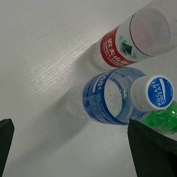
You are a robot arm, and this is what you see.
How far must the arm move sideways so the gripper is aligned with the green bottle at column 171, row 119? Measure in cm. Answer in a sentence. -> Relative to the jaws, the side-to-side position of the green bottle at column 171, row 119 is 16.9 centimeters to the right.
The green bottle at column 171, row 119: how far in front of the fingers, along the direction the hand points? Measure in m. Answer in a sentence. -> Only counting the approach direction, the green bottle at column 171, row 119 is forward of the fingertip plane by 0.113 meters.
